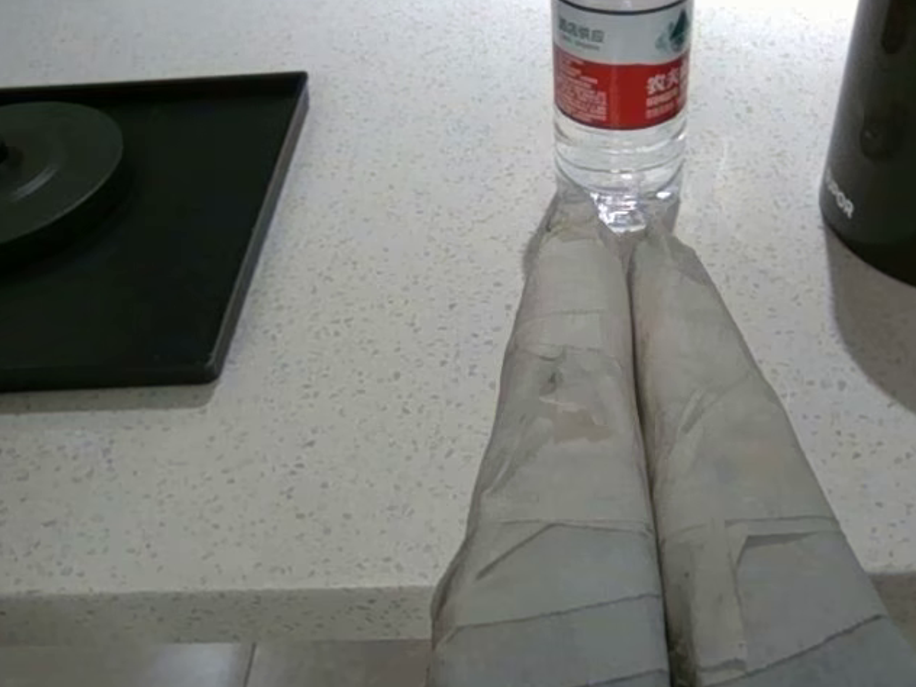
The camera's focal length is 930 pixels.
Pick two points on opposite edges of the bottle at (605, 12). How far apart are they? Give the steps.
Real size ~ 5.8 cm
Edge pixels: (552, 11), (691, 16)
Size in the image = sqrt((691 - 552)**2 + (16 - 11)**2) = 139 px
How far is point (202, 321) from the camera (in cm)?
41.8
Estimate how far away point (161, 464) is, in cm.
36.8
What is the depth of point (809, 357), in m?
0.39
